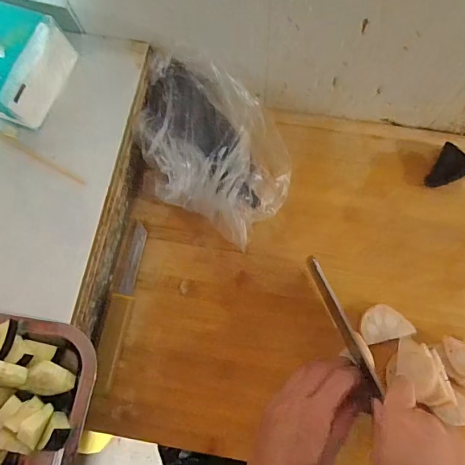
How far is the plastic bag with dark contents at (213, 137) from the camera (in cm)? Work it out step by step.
Edge pixels: (143, 106), (287, 194)
True size ≈ 18.0 cm
Apparent size = sqrt((287 - 143)^2 + (194 - 106)^2) = 169 px
Focal length ≈ 410 px
Distance from the camera = focal length * true size / apparent size = 410 * 18.0 / 169 = 43.7 cm
